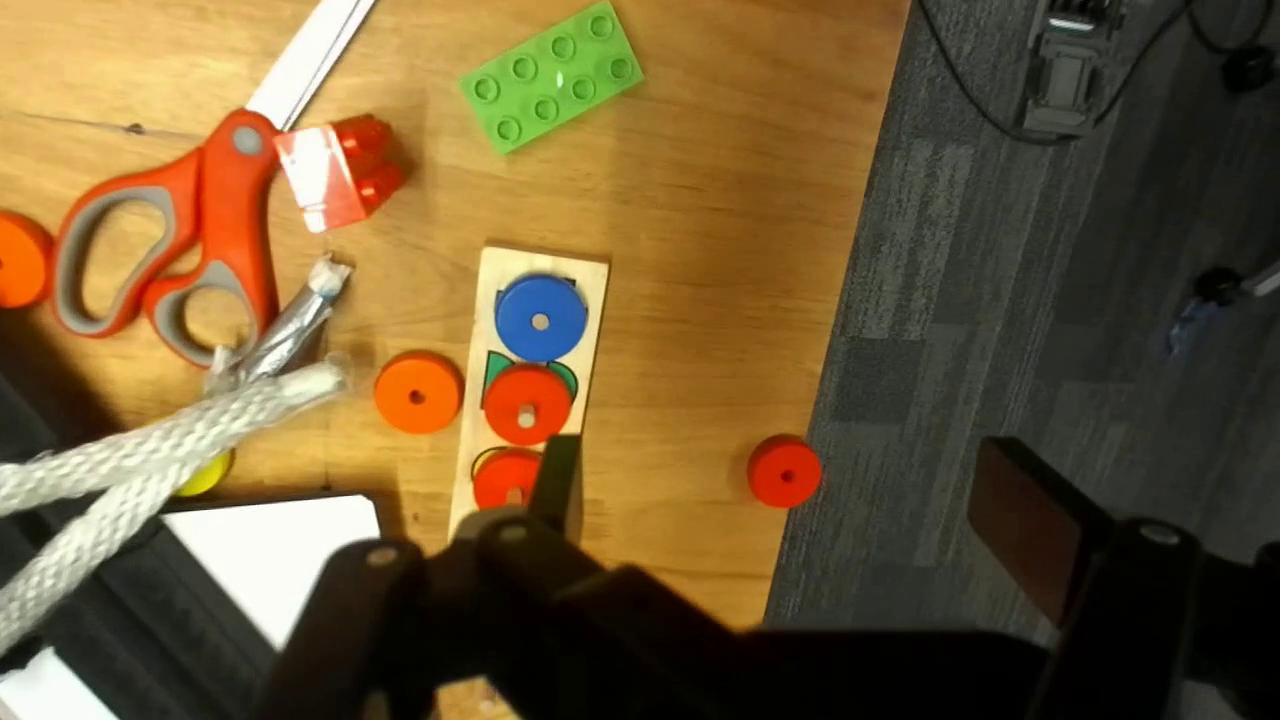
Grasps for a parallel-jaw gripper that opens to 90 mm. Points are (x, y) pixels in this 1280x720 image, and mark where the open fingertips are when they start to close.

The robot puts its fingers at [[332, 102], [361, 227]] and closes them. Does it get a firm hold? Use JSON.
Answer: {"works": true}

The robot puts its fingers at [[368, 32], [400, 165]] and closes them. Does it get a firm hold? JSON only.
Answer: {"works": false, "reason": "finger_hits_object"}

